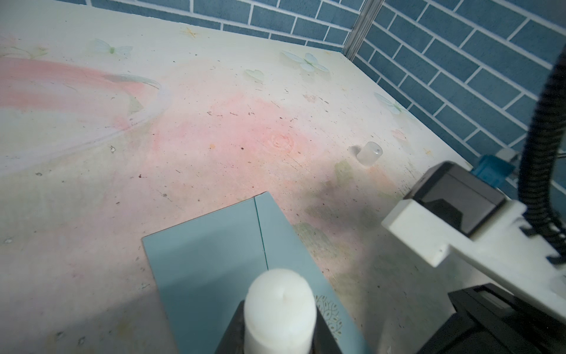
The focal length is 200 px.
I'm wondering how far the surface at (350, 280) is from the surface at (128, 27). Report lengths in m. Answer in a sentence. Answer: Between the surface at (128, 27) and the surface at (350, 280), the distance is 0.433 m.
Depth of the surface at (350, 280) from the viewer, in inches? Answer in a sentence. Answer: Along the camera's viewing axis, the surface at (350, 280) is 6.9 in out.
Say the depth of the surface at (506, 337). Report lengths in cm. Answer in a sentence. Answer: In this image, the depth of the surface at (506, 337) is roughly 9.7 cm.
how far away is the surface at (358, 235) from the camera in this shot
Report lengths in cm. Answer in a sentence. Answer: The camera is separated from the surface at (358, 235) by 21.1 cm.
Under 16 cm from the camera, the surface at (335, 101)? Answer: Nope.
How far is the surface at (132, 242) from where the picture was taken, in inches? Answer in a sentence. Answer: The depth of the surface at (132, 242) is 5.5 in.
